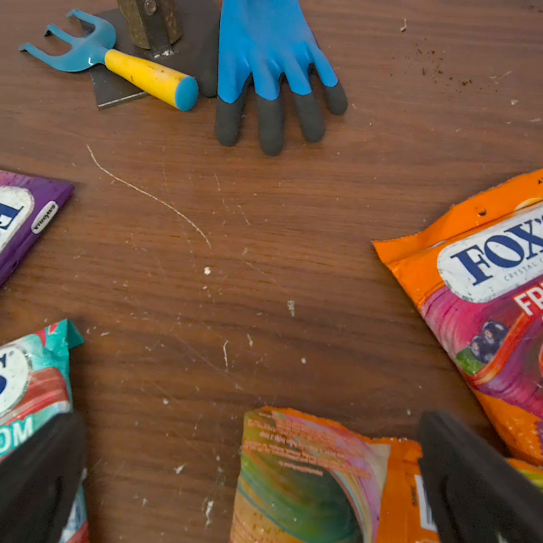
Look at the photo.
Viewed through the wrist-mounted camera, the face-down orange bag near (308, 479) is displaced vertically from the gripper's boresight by 0.077 meters down.
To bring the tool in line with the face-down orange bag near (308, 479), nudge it right.
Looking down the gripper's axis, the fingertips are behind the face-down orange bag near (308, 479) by 0.035 meters.
